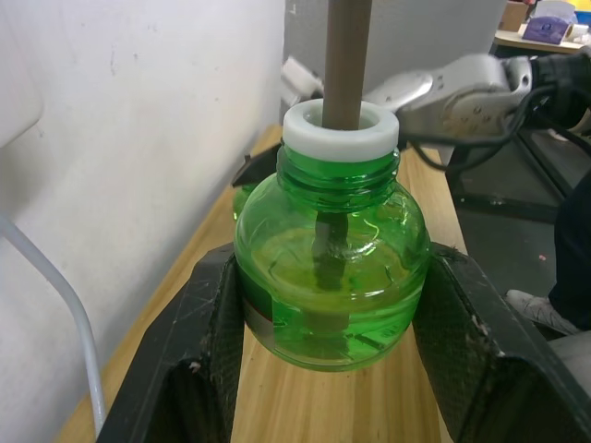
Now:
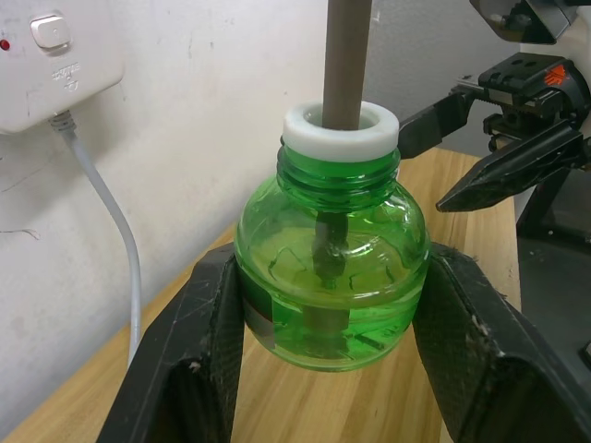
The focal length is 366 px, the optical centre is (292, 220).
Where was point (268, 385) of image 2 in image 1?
[263, 429]
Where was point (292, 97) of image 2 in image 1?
[222, 102]
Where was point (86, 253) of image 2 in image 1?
[18, 328]
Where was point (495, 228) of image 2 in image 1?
[439, 216]
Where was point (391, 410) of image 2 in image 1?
[390, 425]
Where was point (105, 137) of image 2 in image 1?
[24, 186]
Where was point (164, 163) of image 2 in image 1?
[99, 200]
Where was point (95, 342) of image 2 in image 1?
[44, 426]
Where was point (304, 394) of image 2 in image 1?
[302, 430]
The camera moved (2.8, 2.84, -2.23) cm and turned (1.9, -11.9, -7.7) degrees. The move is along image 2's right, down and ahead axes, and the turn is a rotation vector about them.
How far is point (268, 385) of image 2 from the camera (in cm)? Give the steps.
Same point in image 1: (263, 429)
Lens distortion: small
With the camera's turn undone = (263, 429) rotated by (-1.9, 11.9, 7.7) degrees = (310, 444)
Disparity in y = 444 - 385 = 59 px
Pixels from centre = 444 - 220 = 224 px
Depth = (focal length * move down - pixels from centre * move ahead) / disparity = (366 * 2.84 - 224 * (-2.23)) / 59 = (1039.44 - (-499.52)) / 59 = 1538.96 / 59 = 26.1 cm
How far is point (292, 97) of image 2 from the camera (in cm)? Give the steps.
Same point in image 1: (222, 102)
Lens distortion: small
With the camera's turn undone = (222, 102) rotated by (-1.9, 11.9, 7.7) degrees = (314, 114)
Disparity in x = 314 - 292 = 22 px
Pixels from centre = 314 - 292 = 22 px
Depth = (focal length * move right - pixels from centre * move ahead) / disparity = (366 * 2.8 - 22 * (-2.23)) / 22 = (1024.8 - (-49.06)) / 22 = 1073.86 / 22 = 48.8 cm
